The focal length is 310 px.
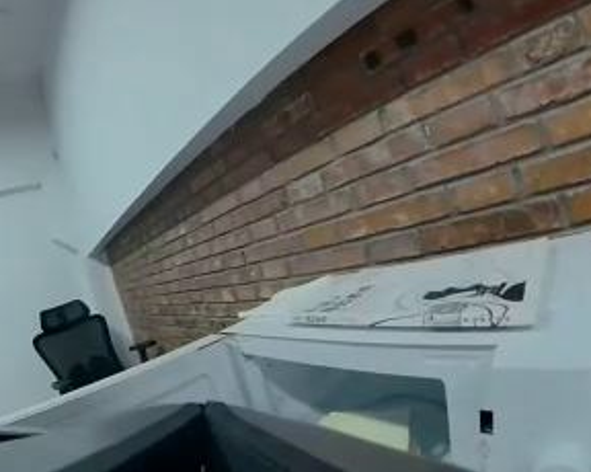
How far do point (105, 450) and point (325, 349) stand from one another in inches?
10.57

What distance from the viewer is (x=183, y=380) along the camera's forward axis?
0.368 m

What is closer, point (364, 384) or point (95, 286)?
point (364, 384)

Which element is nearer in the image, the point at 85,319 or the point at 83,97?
the point at 83,97

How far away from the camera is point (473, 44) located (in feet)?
1.484

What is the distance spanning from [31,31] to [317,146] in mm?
2478

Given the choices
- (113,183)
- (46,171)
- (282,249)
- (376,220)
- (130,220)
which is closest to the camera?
(376,220)

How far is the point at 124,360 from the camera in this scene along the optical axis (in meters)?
2.088

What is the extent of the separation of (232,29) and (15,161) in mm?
2441

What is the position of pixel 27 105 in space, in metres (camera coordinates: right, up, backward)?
(-2.221, 1.198, -1.937)

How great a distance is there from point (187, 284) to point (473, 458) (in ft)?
3.964

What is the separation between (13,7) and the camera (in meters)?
1.256

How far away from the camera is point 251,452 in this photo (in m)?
0.069

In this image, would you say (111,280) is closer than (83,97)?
No

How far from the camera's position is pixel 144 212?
1.409 metres

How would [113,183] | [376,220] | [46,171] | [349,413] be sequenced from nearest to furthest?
[349,413]
[376,220]
[113,183]
[46,171]

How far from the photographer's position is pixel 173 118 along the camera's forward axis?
31.24 inches

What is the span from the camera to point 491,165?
48.7 centimetres

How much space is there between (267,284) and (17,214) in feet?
7.381

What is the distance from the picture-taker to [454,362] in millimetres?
221

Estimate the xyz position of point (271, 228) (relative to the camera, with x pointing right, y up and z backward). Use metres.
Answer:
(-0.063, 0.020, -0.850)

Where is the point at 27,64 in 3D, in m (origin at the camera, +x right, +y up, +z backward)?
(-2.119, 1.514, -1.795)

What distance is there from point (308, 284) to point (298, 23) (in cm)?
44.3
